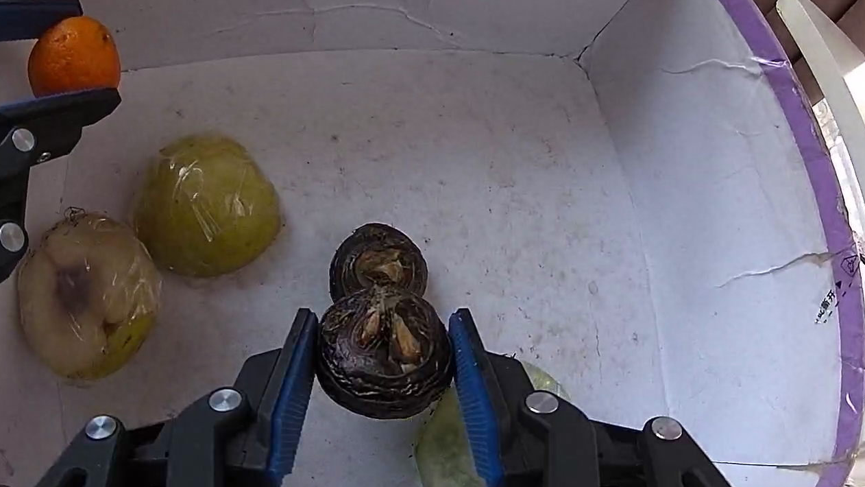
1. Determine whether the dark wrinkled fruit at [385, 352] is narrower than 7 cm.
yes
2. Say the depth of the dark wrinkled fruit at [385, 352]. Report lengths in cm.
10.3 cm
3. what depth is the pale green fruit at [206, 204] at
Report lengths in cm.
14.5 cm
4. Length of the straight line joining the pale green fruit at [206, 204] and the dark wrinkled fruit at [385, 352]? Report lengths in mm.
87 mm
